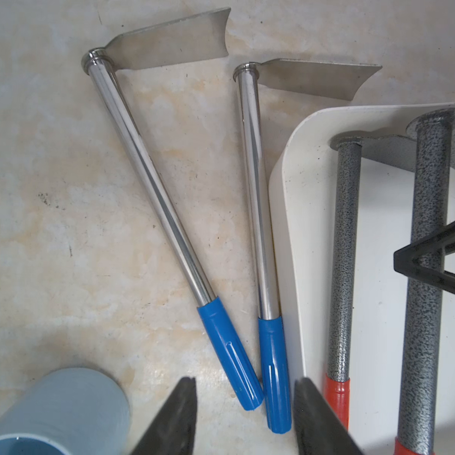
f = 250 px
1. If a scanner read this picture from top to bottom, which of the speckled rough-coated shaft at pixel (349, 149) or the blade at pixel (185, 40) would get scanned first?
The blade.
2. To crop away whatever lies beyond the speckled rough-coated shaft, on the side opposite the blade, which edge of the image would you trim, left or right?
Right.
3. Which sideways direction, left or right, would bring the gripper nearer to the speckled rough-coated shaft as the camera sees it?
Right.
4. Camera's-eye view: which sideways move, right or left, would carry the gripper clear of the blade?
Right.
